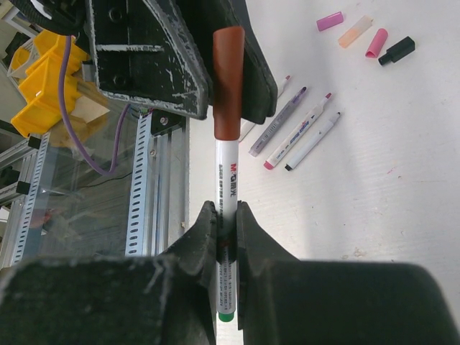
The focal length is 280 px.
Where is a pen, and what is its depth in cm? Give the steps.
Location: (307, 147)
Edge pixels: (286, 169), (339, 113)
Span in pixels = √((339 − 286)² + (169 − 113)²) = 77 px
Physical span ≈ 8.4 cm
Depth = focal length × physical span ÷ span in pixels = 280 × 8.4 ÷ 77 = 30.5 cm
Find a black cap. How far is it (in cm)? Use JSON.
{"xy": [405, 47], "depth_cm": 28.4}
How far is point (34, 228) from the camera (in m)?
0.604
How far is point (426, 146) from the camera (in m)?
0.256
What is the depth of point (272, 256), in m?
0.078
